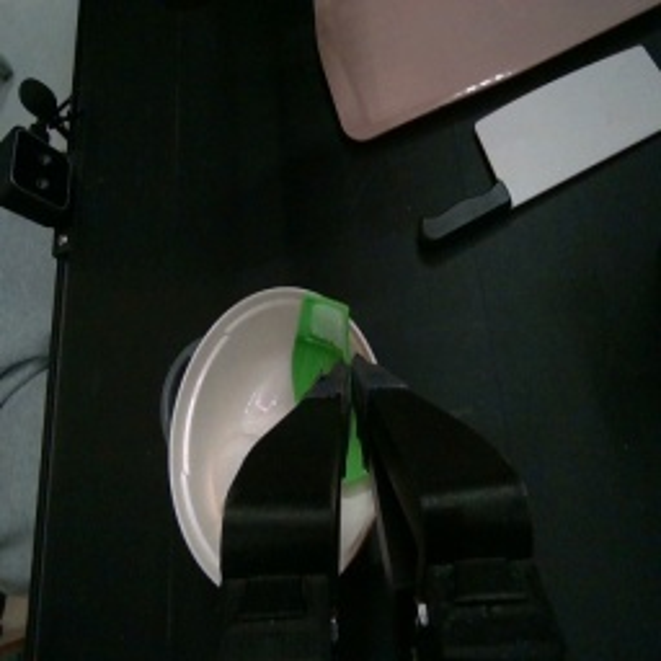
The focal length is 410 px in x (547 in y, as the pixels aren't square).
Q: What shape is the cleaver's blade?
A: Roughly rectangular
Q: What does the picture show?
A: A black gripper is over a white bowl-like container with a green object in it, on a dark table with a cleaver and a pinkish tray-like item nearby.
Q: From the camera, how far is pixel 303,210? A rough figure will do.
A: 295 millimetres, roughly.
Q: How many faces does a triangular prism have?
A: Five
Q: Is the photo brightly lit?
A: No, it's rather dim
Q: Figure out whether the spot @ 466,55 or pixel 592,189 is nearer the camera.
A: Pixel 592,189 sits closer.
